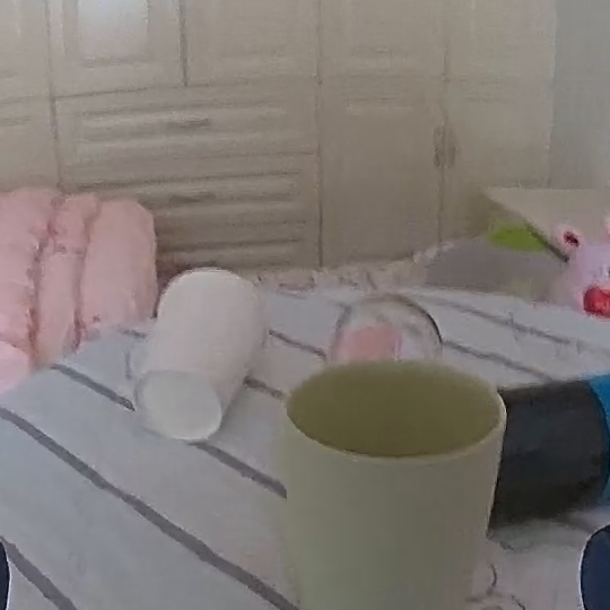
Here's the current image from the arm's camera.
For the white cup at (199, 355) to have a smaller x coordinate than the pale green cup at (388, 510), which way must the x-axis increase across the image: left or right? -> Right.
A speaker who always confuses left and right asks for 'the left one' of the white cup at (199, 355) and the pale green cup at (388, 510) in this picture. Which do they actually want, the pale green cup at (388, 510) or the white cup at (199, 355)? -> The pale green cup.
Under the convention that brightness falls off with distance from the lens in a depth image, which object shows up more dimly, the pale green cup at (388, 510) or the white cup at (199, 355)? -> The white cup.
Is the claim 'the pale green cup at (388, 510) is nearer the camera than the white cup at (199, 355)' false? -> No.
